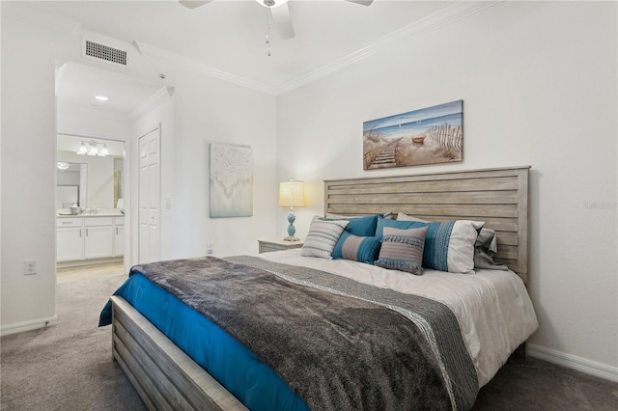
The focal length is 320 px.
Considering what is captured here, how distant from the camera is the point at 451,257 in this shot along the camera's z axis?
2.18 meters

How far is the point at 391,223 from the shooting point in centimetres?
262

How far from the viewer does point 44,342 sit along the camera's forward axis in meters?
2.51

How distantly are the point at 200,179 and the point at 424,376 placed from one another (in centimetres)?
337

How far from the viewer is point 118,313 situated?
2.11 m

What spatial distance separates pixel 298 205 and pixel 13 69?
9.70 feet

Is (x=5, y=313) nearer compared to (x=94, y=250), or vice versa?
(x=5, y=313)

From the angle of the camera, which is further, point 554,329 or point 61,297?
point 61,297

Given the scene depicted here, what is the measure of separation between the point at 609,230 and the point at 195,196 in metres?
3.78

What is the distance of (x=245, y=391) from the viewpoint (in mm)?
1056

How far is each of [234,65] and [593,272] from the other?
3934mm

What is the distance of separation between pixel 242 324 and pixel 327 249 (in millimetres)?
1581

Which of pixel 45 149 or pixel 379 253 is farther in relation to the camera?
pixel 45 149

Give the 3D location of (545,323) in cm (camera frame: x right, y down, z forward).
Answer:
(170, 85, 227)

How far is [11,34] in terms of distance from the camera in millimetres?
2695

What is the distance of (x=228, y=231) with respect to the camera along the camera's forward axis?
4.11 m

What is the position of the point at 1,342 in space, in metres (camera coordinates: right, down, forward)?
(-2.46, 1.09, 2.53)

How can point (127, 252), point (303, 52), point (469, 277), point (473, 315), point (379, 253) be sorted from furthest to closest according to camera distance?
point (127, 252), point (303, 52), point (379, 253), point (469, 277), point (473, 315)

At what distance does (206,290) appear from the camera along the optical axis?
1.62 metres

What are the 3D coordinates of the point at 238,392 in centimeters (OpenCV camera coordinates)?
(-24, 65, 109)

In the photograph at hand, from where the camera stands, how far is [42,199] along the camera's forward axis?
9.35ft

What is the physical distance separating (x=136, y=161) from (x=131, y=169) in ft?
0.70

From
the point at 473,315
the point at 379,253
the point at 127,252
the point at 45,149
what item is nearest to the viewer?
the point at 473,315
